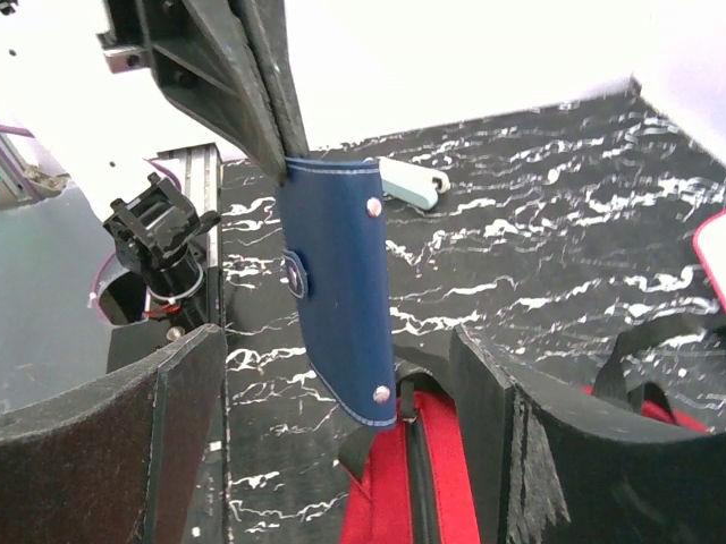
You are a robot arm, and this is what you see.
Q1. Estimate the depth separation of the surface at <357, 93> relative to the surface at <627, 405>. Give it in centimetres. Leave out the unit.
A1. 45.0

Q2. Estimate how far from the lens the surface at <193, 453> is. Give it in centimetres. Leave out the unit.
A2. 12.0

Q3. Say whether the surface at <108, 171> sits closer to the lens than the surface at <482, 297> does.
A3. yep

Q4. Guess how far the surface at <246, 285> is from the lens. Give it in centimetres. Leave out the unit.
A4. 60.0

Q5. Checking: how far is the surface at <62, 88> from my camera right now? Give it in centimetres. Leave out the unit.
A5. 44.8

